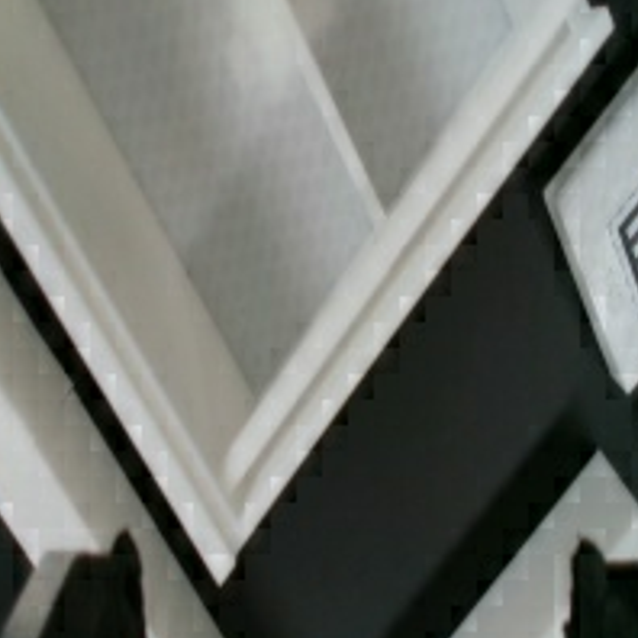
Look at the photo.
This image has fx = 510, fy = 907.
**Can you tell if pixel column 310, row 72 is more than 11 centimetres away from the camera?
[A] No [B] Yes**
B

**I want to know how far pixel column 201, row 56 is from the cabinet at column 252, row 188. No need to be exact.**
3 centimetres.

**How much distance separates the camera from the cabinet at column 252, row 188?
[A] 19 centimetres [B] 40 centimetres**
A

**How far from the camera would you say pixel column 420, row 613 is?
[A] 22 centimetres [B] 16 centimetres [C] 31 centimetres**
A

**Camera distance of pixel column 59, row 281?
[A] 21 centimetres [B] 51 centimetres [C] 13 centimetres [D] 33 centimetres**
C

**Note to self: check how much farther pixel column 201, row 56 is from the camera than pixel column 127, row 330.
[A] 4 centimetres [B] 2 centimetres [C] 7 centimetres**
A

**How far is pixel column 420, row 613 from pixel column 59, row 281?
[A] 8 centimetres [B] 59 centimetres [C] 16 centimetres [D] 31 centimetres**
C

